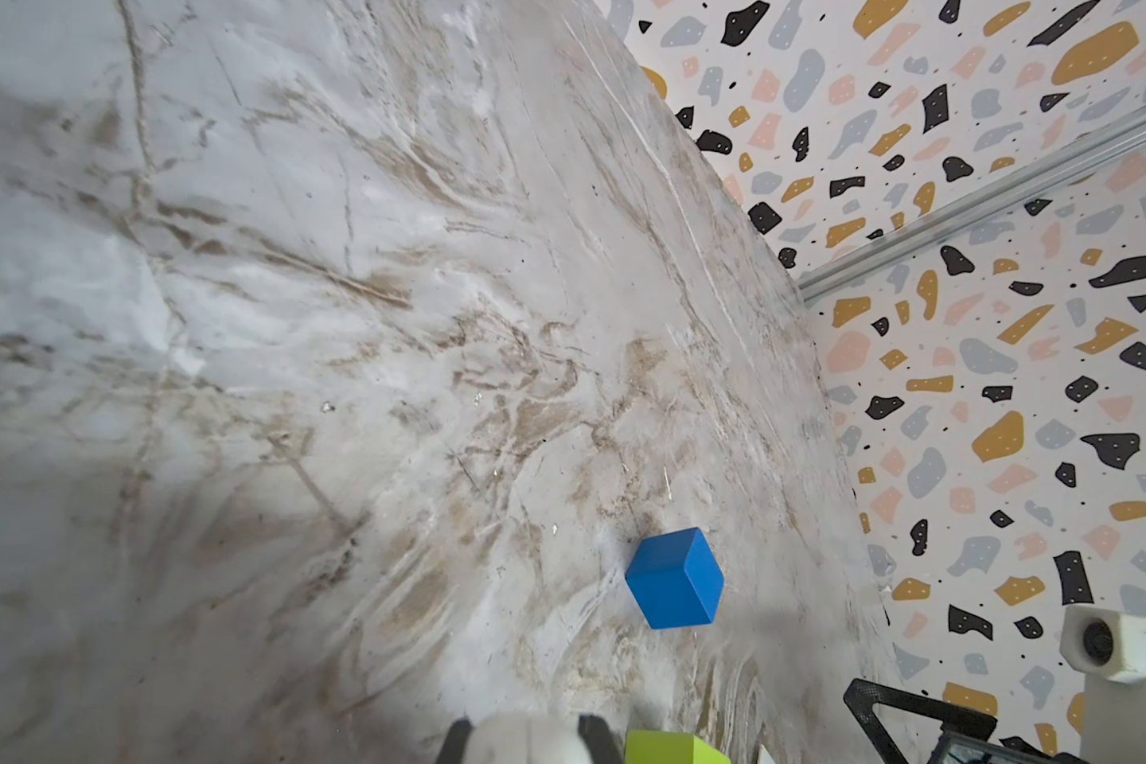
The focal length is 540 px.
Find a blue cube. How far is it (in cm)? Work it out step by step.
Pixel: (671, 574)
Opposite edges: (631, 591), (720, 571)
Size in the image = √((720 - 631)² + (591 - 571)²) = 91 px
True size ≈ 4.2 cm
Distance from the camera = focal length · true size / size in the image = 540 · 4.2 / 91 = 24.9 cm
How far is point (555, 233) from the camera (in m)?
0.290
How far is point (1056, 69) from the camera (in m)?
0.556
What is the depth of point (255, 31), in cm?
17.7
